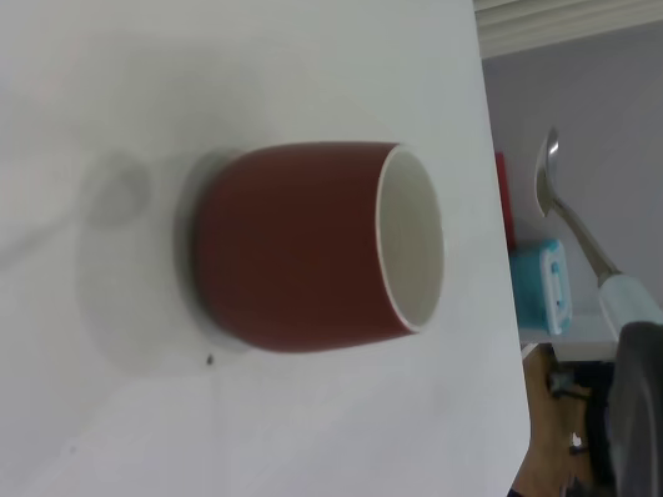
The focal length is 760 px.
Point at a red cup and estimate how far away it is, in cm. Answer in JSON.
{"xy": [319, 247], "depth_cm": 29.9}
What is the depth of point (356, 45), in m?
0.513
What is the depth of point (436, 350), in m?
0.591
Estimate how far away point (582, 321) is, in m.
1.606
